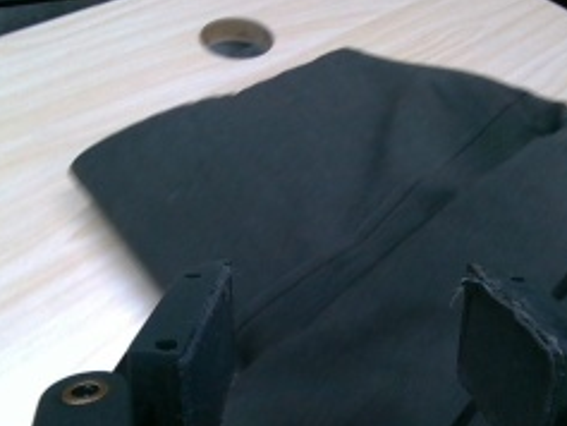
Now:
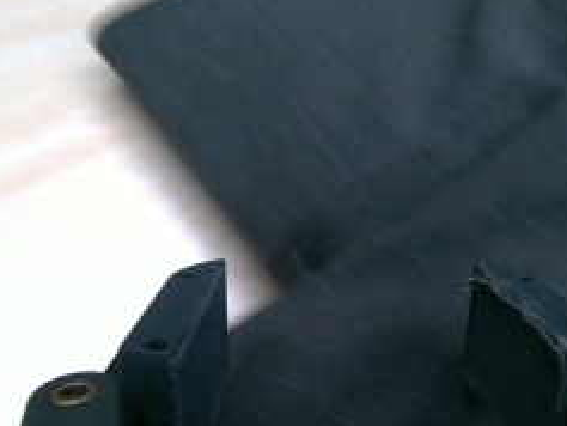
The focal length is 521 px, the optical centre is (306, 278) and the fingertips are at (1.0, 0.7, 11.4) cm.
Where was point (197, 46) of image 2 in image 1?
[152, 175]
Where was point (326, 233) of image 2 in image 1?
[251, 340]
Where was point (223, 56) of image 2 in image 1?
[174, 177]
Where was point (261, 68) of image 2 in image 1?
[206, 189]
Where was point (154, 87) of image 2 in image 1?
[120, 205]
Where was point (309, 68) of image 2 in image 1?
[246, 186]
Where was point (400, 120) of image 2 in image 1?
[317, 232]
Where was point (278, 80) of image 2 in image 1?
[220, 199]
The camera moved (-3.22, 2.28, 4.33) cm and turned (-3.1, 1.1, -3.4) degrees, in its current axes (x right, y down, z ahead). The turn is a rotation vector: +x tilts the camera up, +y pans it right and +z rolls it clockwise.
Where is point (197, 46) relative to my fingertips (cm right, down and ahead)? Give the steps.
Same point in image 1: (152, 175)
Lens distortion: small
With the camera's turn undone = (152, 175) rotated by (3.1, -1.1, 3.4) degrees = (146, 135)
Parallax in y = 135 − 46 = 89 px
Pixels from centre = 135 − 278 = -143 px
Depth = (focal length × move down − pixels from centre × move ahead) ÷ parallax = (521 × 2.28 − (-143) × 4.33) ÷ 89 = (1187.88 − (-619.19)) ÷ 89 = 1807.07 ÷ 89 = 20.3 cm
Right of the camera = (x − centre x) × depth ÷ focal length = (197 − 306) × 20.3 ÷ 521 = -4.2 cm
Down from the camera = (y − centre y) × depth ÷ focal length = (46 − 278) × 20.3 ÷ 521 = -9.0 cm
Offset = (right, down, depth) − fingertips = (-4.2, -9.0, 20.3) − (1.0, 0.7, 11.4) = (-5.2, -9.7, 8.9) cm
Is that point where the fingertips would close? no
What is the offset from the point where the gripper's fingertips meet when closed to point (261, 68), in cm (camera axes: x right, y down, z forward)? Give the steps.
Same point in image 1: (206, 189)
Lens distortion: small
With the camera's turn undone = (206, 189) rotated by (3.1, -1.1, 3.4) degrees = (201, 153)
Parallax in y = 153 − 68 = 85 px
Pixels from centre = 153 − 278 = -125 px
Depth = (focal length × move down − pixels from centre × move ahead) ÷ parallax = (521 × 2.28 − (-125) × 4.33) ÷ 85 = (1187.88 − (-541.25)) ÷ 85 = 1729.13 ÷ 85 = 20.3 cm
Right of the camera = (x − centre x) × depth ÷ focal length = (261 − 306) × 20.3 ÷ 521 = -1.8 cm
Down from the camera = (y − centre y) × depth ÷ focal length = (68 − 278) × 20.3 ÷ 521 = -8.2 cm
Offset = (right, down, depth) − fingertips = (-1.8, -8.2, 20.3) − (1.0, 0.7, 11.4) = (-2.8, -8.9, 8.9) cm
Is that point where the fingertips would close? no
